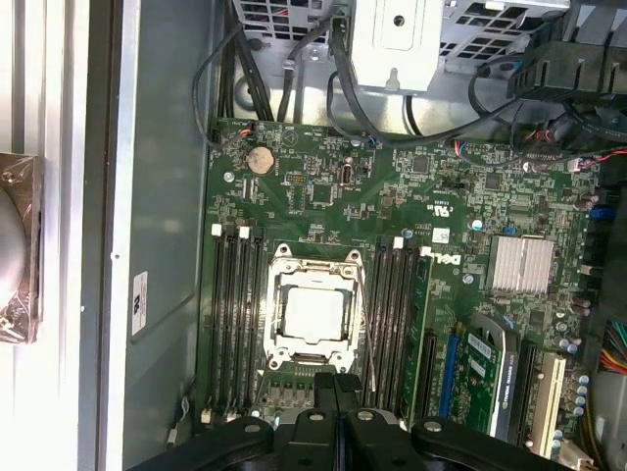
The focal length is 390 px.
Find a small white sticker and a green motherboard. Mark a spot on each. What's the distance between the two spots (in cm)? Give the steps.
Small white sticker: at (140, 295), depth ≈ 19.9 cm
Green motherboard: at (323, 187), depth ≈ 30.5 cm
Offset across the image ≈ 12.0 cm
Depth offset = 30.5 - 19.9 = 10.6 cm
Distance = sqrt(offset across the image^2 + depth offset^2) = sqrt(12.0^2 + 10.6^2) = 16.0 cm
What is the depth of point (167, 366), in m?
0.257
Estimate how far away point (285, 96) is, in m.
0.309
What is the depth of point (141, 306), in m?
0.202
